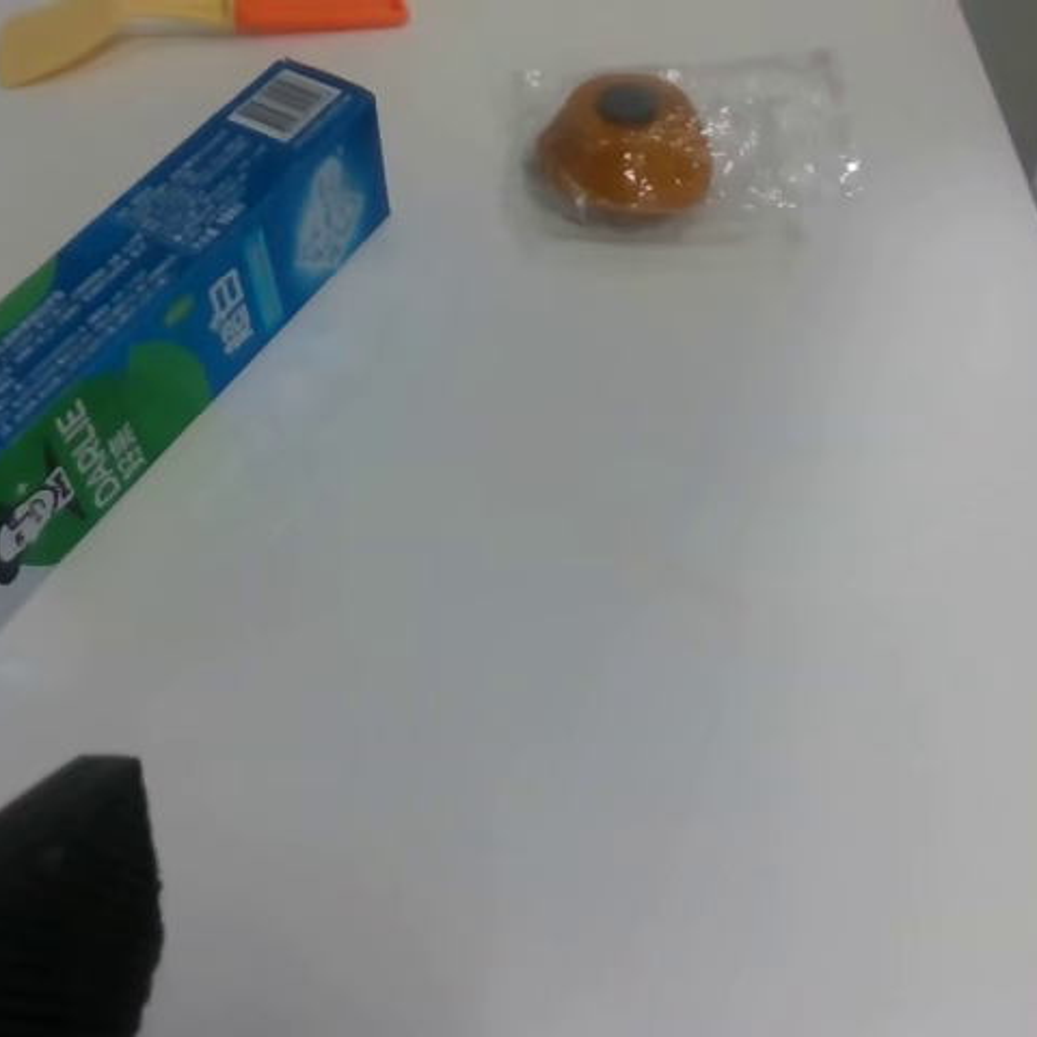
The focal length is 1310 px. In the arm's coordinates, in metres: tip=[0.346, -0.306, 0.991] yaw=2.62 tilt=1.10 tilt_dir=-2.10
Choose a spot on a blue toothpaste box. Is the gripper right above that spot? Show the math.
Blue toothpaste box: pixel (78, 379)
Going straight down, the gripper lands: below the image
Gap right in the image: about -0.153 m
Gap up in the image: about 0.240 m
Image right, in the arm's axes = (cos(yaw), sin(yaw)) = (cos(2.62), sin(2.62)) = (-0.867, 0.498)
Image up, in the arm's axes = (-sin(yaw), cos(yaw)) = (-0.498, -0.867)
Move = gap right * image right + gap up * image up = -0.153 * (-0.867, 0.498) + 0.240 * (-0.498, -0.867) = (0.013, -0.284) m
Target = tip + move = (0.346, -0.306) + (0.013, -0.284) = (0.359, -0.590) m
Length of the move = sqrt(0.013^2 + (-0.284)^2) = 0.284 m
Lined up (within 0.02 m)? 0.284 >= 0.02, so no
